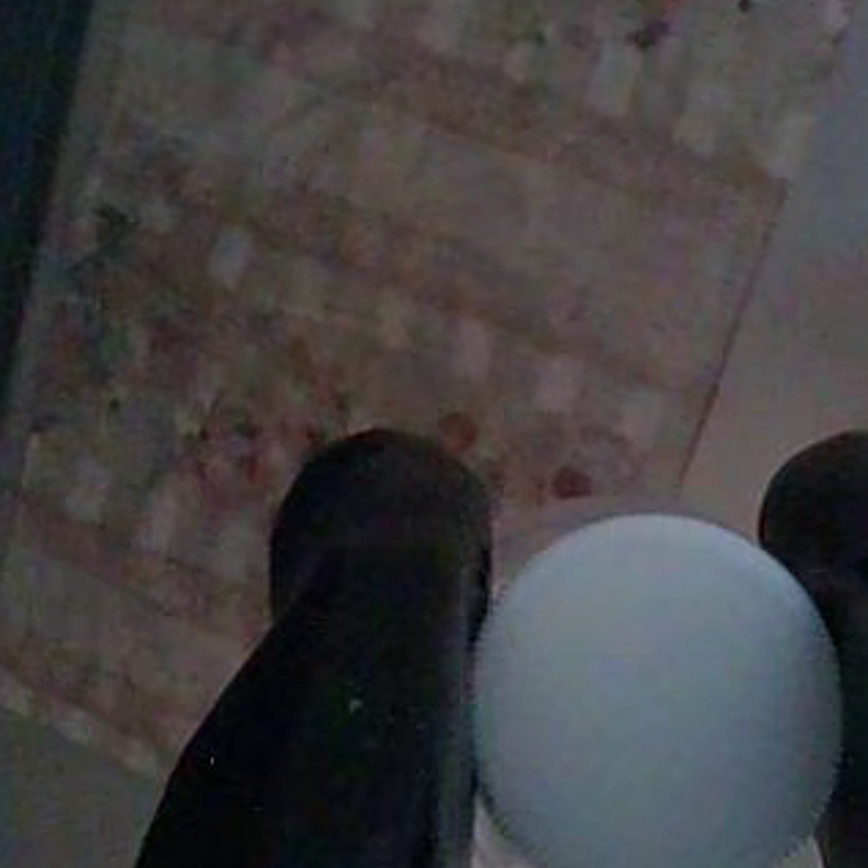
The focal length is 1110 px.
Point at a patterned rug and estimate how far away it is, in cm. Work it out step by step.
Location: (477, 69)
Opposite edges: (73, 203), (706, 408)
Size in the image = sqrt((706 - 73)^2 + (408 - 203)^2) = 665 px
Actual size ≈ 40.5 cm
Depth = focal length * actual size / size in the image = 1110 * 40.5 / 665 = 67.6 cm
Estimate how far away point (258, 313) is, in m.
0.668
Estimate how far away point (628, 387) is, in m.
0.640
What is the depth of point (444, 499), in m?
0.090
